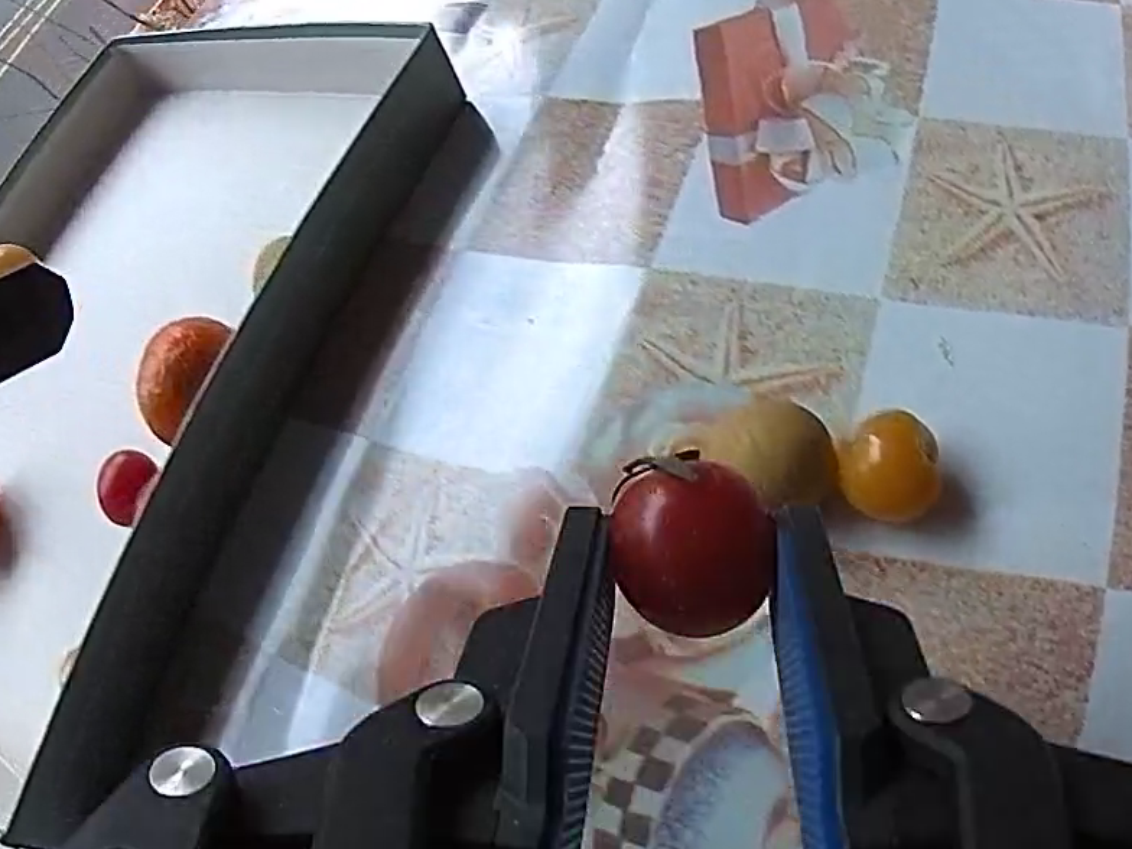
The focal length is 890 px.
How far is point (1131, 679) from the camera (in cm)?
15.3
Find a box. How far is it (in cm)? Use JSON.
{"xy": [270, 334], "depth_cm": 23.3}
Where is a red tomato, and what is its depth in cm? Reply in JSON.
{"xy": [695, 552], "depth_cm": 11.0}
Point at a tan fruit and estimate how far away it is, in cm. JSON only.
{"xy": [784, 448], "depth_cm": 17.9}
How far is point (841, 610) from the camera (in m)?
0.094
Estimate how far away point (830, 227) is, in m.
0.236
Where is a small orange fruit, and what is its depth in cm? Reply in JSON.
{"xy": [890, 465], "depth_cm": 17.5}
